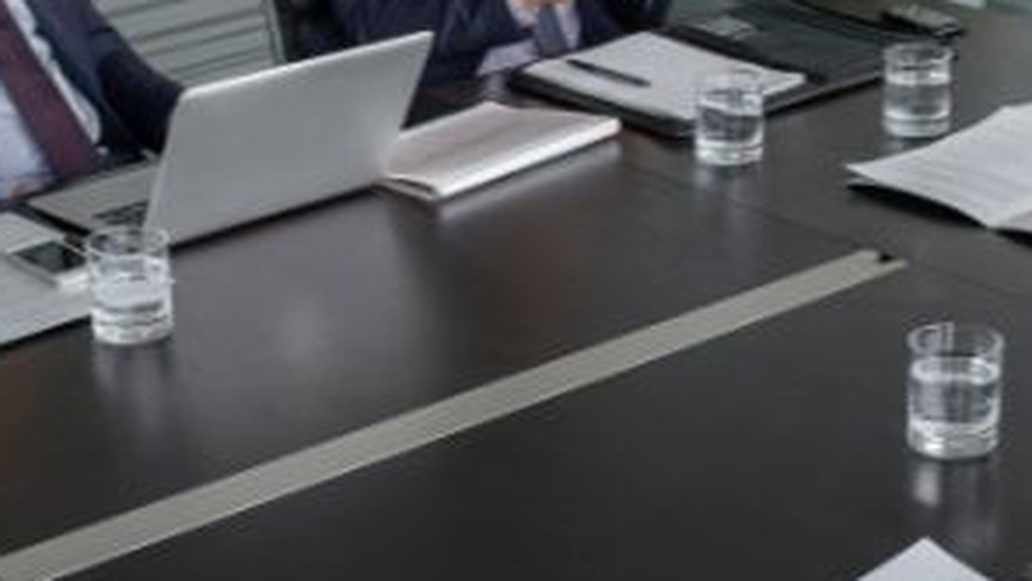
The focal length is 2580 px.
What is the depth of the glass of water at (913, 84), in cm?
335.9
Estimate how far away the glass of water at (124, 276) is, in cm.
271.9
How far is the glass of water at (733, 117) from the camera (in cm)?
325.6
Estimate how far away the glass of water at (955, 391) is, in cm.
243.8
